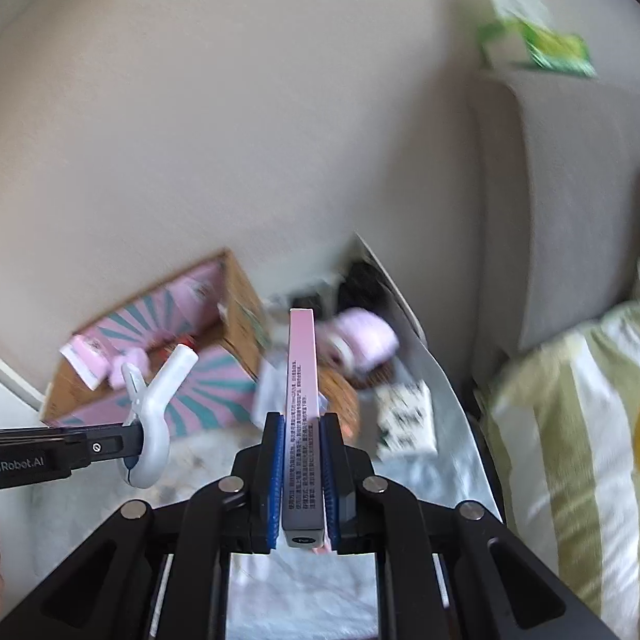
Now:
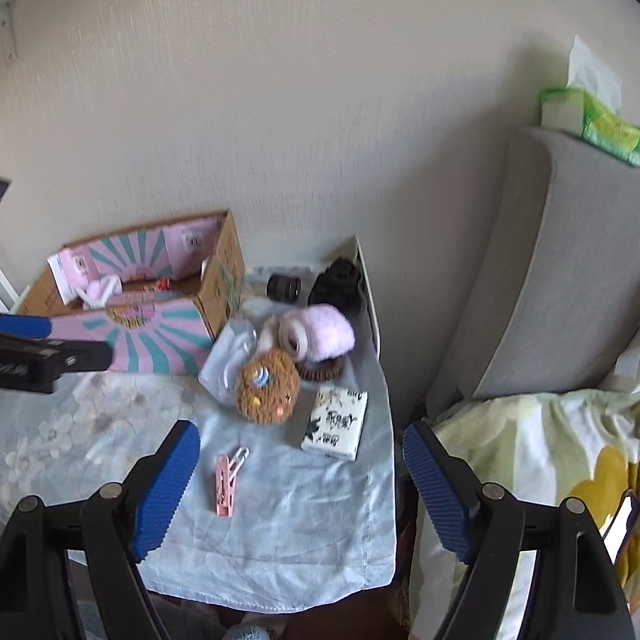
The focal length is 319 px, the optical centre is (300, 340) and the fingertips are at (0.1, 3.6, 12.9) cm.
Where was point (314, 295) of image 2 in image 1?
[340, 306]
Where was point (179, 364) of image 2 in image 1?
[228, 415]
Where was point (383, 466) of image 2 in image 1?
[465, 450]
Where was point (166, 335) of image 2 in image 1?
[206, 390]
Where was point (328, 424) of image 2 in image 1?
[398, 426]
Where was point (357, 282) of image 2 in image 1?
[376, 277]
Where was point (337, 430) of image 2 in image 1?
[409, 429]
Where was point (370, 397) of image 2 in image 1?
[430, 385]
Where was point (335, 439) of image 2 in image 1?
[410, 439]
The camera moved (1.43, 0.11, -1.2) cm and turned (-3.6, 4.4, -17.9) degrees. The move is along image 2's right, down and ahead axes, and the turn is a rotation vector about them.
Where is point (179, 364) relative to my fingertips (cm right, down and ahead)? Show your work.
In image 1: (228, 415)
Lens distortion: small
With the camera's turn undone = (228, 415) rotated by (3.6, -4.4, 17.9) degrees = (186, 366)
Disparity in x = 186 - 179 = 7 px, too small to triangulate
Estimated depth ≈ 32.7 cm
Right of the camera ≈ -13.2 cm
Down from the camera ≈ 2.6 cm
From the fingertips = (right, down, depth) - fingertips = (-13.2, 2.6, 32.7) - (0.1, 3.6, 12.9) = (-13.3, -1.0, 19.8) cm
Is that point where the fingertips would close? no
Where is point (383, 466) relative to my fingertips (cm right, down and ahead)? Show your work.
In image 1: (465, 450)
Lens distortion: too large to triangulate
Estimated depth ≈ 24.3 cm
Right of the camera ≈ 6.9 cm
Down from the camera ≈ 10.4 cm
From the fingertips = (right, down, depth) - fingertips = (6.9, 10.4, 24.3) - (0.1, 3.6, 12.9) = (6.8, 6.8, 11.4) cm
Is that point where the fingertips would close? no
